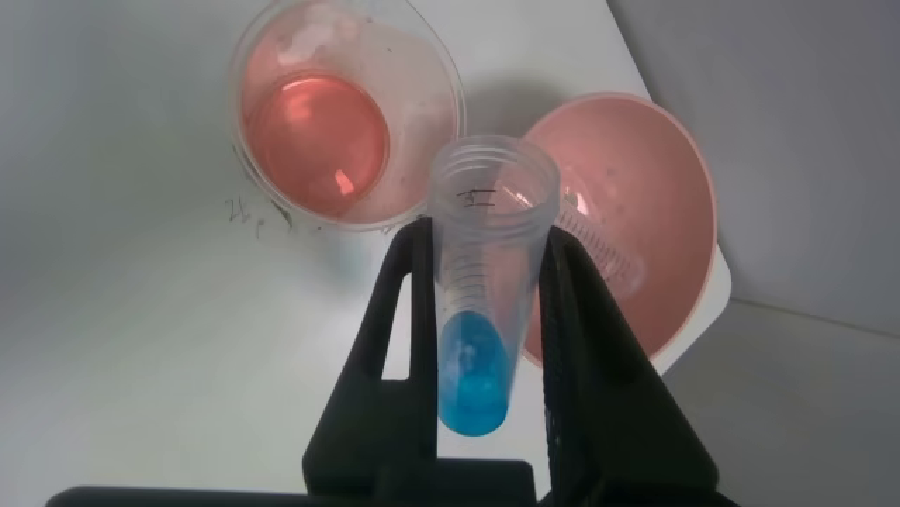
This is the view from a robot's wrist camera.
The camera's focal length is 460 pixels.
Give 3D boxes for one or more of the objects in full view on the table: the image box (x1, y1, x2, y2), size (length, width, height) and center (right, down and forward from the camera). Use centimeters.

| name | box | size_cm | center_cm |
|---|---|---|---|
| pink bowl | [526, 93, 716, 356] | [14.5, 8.1, 7.1] | [9.8, -2.9, 28.1] |

